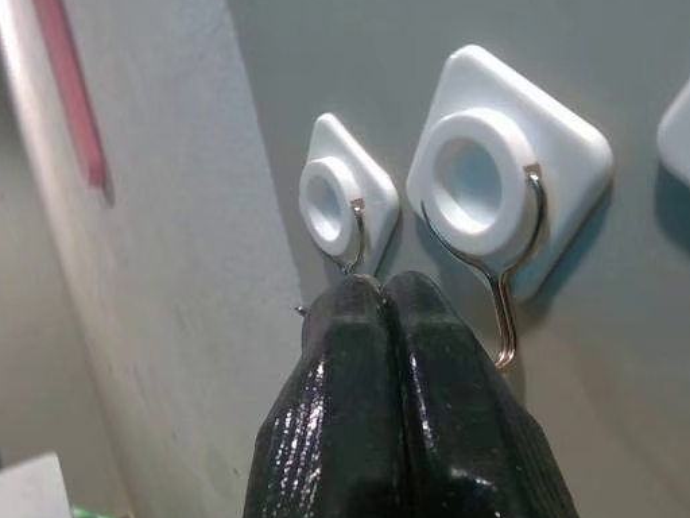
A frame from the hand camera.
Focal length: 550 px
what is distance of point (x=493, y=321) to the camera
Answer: 4.9 inches
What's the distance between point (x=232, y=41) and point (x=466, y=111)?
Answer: 5.6 inches
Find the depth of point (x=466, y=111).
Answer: 4.2 inches
